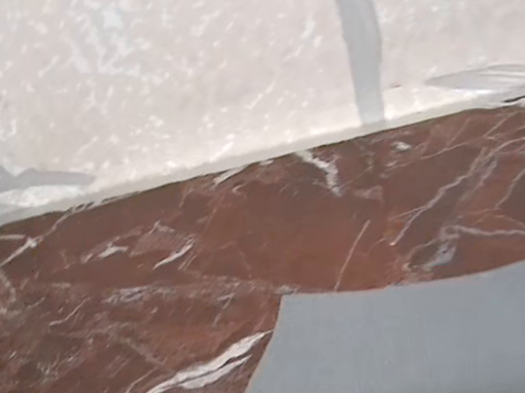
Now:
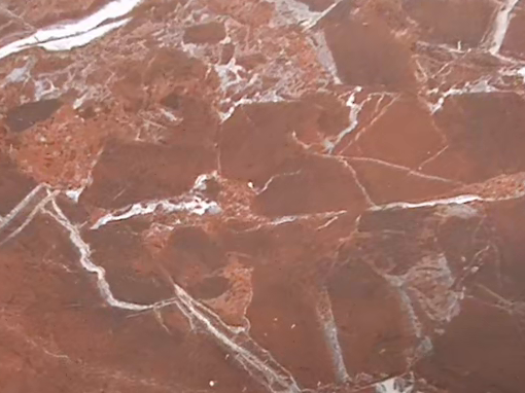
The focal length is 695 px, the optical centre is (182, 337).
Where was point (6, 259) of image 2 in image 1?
out of view
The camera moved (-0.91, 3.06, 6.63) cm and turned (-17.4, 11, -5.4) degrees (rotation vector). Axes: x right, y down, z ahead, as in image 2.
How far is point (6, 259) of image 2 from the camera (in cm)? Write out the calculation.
In image 1: out of view, so can't triangulate
Depth by eye ≈ 29.9 cm
